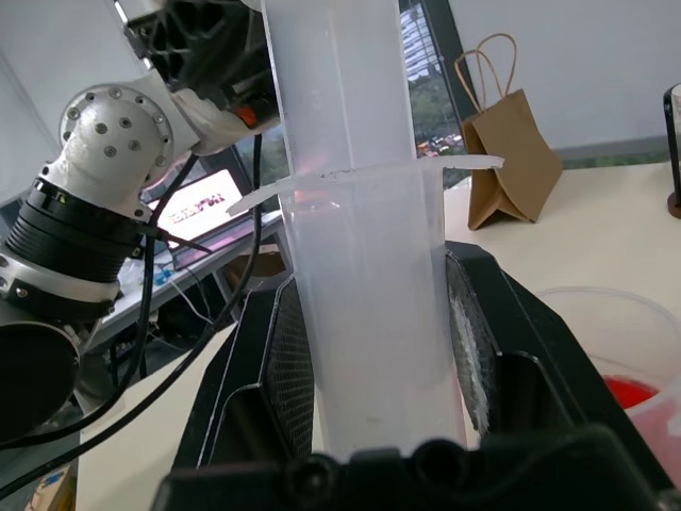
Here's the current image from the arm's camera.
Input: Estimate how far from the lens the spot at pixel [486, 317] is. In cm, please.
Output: Close to 6.7 cm.
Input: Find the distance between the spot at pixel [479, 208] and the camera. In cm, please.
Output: Estimated at 58.0 cm.
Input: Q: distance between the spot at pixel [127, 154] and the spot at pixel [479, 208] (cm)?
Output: ~47.4 cm
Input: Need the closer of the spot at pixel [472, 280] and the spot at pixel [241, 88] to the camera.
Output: The spot at pixel [472, 280].
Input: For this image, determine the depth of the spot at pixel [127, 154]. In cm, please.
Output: Depth: 22.4 cm.
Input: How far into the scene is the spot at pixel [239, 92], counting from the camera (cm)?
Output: It's 15.5 cm away.
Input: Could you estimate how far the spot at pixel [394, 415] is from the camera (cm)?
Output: Roughly 9.3 cm from the viewpoint.
